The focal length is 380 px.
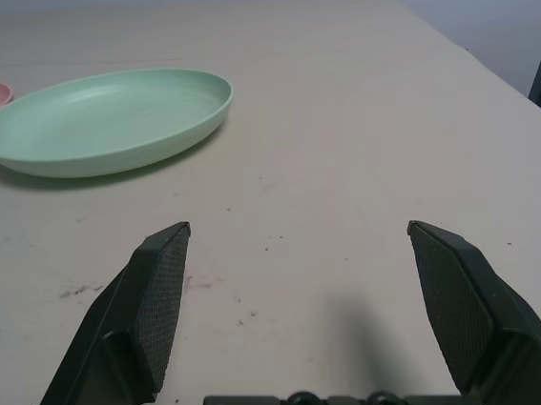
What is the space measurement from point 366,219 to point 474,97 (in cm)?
21.0

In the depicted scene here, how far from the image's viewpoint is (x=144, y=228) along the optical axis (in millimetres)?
204

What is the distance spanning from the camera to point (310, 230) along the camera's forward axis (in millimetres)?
198

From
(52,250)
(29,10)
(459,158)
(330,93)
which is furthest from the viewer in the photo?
(29,10)

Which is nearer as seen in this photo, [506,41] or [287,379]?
[287,379]

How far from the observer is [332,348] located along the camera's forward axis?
0.141 meters

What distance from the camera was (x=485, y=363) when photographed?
3.03 inches

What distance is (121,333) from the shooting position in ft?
0.245

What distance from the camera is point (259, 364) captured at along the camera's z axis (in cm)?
13.7

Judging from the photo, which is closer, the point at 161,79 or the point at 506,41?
the point at 161,79

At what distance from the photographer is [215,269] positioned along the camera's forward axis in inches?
7.01

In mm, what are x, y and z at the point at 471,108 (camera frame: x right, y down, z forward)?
(169, -80, 317)

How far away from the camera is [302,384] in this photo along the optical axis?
130mm

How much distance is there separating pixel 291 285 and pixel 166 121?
19.7 cm

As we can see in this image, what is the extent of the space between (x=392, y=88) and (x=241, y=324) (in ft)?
0.968

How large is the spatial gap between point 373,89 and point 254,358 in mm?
300

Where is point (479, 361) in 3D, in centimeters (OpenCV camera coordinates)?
(4.4, 3.4, 7.8)

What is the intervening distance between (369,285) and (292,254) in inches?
1.55

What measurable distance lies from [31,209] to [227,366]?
0.534 feet

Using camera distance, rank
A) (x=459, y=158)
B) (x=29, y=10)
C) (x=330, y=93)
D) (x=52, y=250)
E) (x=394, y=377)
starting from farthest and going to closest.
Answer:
(x=29, y=10), (x=330, y=93), (x=459, y=158), (x=52, y=250), (x=394, y=377)

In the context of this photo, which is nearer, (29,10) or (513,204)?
(513,204)

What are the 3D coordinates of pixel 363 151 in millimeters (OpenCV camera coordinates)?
(65, -36, 267)

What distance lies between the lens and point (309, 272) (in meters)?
0.174
